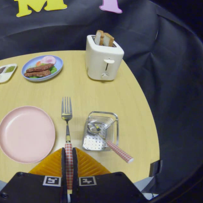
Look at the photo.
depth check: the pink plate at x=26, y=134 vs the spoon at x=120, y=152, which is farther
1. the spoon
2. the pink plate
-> 2
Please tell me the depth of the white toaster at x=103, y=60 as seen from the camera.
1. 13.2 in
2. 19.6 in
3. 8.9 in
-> 1
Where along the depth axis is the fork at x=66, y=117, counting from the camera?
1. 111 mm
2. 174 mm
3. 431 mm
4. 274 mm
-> 2
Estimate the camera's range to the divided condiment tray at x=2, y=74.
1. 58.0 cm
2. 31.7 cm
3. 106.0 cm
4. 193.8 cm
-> 2
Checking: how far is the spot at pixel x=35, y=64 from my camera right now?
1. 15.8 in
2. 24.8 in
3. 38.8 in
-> 1
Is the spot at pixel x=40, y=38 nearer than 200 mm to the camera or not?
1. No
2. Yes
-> 1
